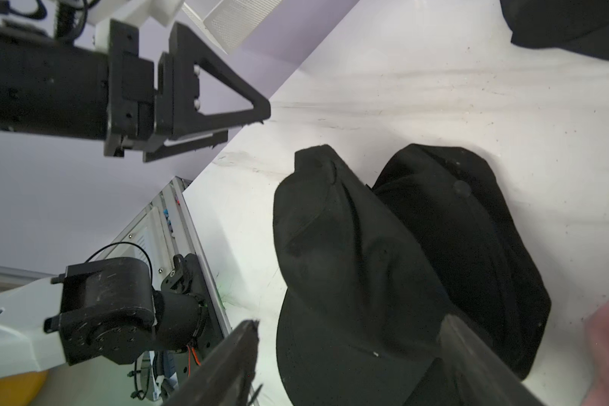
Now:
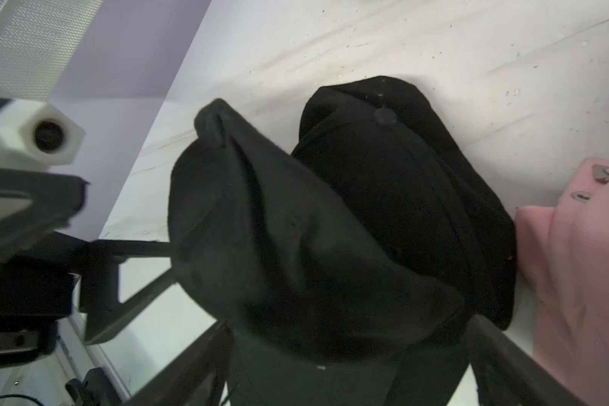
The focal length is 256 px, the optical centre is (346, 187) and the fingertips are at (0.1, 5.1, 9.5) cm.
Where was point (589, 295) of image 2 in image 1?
out of view
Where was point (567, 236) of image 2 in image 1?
out of view
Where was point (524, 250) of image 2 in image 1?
[597, 332]
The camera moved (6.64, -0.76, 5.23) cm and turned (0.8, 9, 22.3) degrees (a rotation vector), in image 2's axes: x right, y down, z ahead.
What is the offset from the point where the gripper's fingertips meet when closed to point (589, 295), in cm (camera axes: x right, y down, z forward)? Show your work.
Same point in image 1: out of view, so can't triangulate
Depth by eye ≈ 10.9 cm
Right of the camera ≈ 10.4 cm
Down from the camera ≈ 4.3 cm
From the fingertips = (right, down, depth) - fingertips = (10.4, 4.3, 10.9) - (0.1, 5.1, 9.5) = (10.3, -0.8, 1.4) cm
Is that point where the fingertips would close? no
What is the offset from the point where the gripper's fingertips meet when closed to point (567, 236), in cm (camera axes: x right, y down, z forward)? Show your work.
Same point in image 1: out of view, so can't triangulate
Depth by eye ≈ 13.0 cm
Right of the camera ≈ 11.3 cm
Down from the camera ≈ 2.3 cm
From the fingertips = (right, down, depth) - fingertips = (11.3, 2.3, 13.0) - (0.1, 5.1, 9.5) = (11.2, -2.8, 3.5) cm
Is that point where the fingertips would close? no
